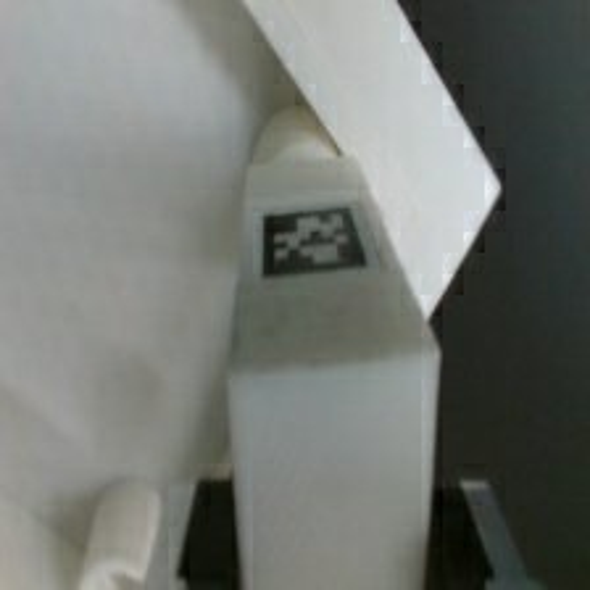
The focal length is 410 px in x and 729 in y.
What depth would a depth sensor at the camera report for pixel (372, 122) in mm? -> 125 mm
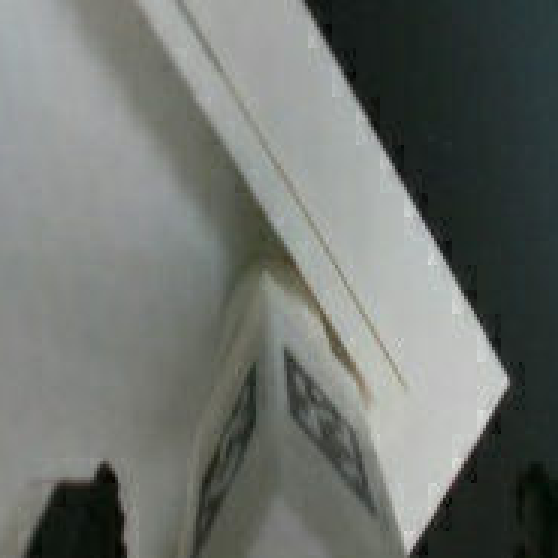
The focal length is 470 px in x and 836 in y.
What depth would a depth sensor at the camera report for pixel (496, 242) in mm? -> 157 mm
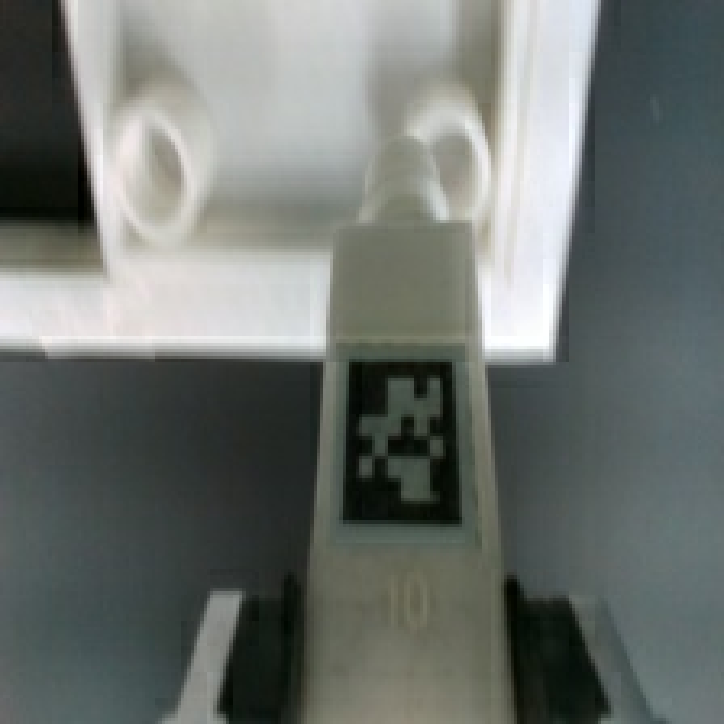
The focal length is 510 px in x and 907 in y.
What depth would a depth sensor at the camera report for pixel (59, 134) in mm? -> 229 mm
